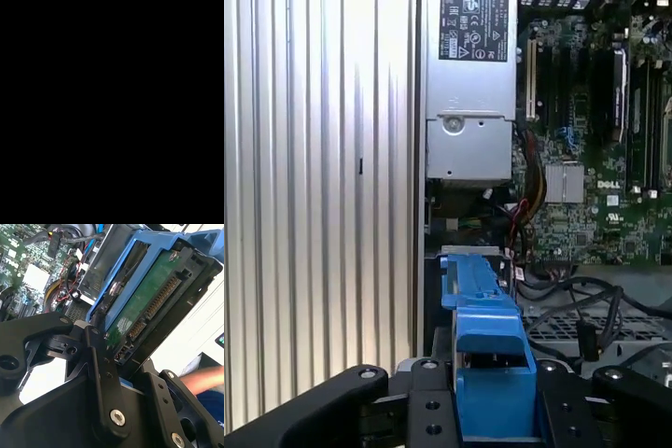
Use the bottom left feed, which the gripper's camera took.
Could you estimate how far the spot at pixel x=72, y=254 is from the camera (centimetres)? roughly 37.5 cm
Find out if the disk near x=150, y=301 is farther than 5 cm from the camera yep
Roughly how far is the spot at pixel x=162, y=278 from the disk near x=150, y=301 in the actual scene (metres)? roughly 0.014 m
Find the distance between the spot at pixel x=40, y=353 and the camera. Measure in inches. roughly 4.0 in
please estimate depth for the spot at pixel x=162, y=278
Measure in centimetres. roughly 10.1 cm
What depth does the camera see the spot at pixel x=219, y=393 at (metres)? roughly 0.983 m
